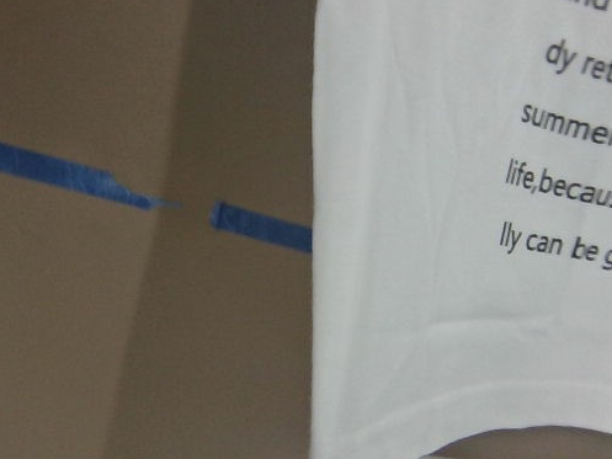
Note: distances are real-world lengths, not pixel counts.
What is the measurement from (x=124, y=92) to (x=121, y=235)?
0.053 metres

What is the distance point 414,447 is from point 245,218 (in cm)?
11.7

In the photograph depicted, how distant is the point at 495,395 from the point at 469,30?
0.512ft

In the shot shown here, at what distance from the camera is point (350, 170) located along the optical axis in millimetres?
190

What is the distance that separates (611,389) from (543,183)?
11.1 centimetres

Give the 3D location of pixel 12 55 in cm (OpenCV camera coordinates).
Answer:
(-10.1, -6.0, 19.1)

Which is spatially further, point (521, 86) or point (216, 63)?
point (521, 86)

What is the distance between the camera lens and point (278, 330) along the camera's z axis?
0.234 meters

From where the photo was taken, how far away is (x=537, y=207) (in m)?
0.242

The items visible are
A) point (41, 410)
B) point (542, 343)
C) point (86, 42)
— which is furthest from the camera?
point (542, 343)

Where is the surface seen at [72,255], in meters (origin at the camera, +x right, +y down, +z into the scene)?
(-0.088, 0.010, 0.210)

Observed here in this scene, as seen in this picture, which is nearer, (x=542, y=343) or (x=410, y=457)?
(x=410, y=457)

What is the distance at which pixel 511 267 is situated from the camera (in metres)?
0.244

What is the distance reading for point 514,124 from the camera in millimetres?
230

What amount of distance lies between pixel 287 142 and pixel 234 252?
4.8cm

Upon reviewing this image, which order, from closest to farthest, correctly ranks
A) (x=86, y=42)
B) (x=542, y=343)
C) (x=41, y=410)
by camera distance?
(x=86, y=42)
(x=41, y=410)
(x=542, y=343)

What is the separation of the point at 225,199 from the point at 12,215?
0.254ft

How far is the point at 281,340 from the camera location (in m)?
0.235

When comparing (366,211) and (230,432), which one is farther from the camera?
(230,432)

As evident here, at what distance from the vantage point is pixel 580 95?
0.769 feet

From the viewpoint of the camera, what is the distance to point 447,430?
0.826ft

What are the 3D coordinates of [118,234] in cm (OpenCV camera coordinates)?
(-7.0, 0.2, 21.2)

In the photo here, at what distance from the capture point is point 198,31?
20.1 cm
